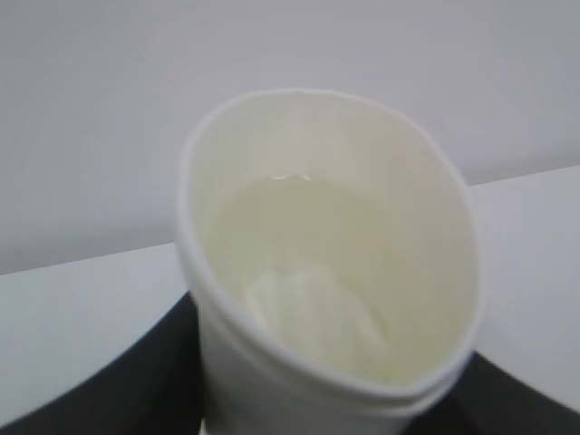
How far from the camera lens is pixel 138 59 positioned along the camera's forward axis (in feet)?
0.778

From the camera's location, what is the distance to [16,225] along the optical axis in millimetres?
278

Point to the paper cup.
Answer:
(331, 273)

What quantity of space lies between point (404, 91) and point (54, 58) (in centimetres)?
20.6

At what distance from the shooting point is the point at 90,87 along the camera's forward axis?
0.786 feet

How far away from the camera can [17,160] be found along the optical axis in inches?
9.97

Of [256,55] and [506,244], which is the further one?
[506,244]

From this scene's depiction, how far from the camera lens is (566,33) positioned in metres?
0.305

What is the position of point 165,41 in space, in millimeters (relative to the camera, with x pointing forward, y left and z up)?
(235, 65, 85)

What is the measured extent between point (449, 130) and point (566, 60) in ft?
0.307

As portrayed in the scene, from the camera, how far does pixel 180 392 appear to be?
0.088 metres

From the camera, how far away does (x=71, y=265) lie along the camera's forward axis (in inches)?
10.89

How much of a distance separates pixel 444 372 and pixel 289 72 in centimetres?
21.7

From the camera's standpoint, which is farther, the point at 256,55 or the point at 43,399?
the point at 256,55

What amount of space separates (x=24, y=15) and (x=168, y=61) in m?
0.068

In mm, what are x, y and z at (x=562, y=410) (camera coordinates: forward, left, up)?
(66, -40, -31)

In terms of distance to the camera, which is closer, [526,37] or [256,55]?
[256,55]

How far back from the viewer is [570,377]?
210 millimetres
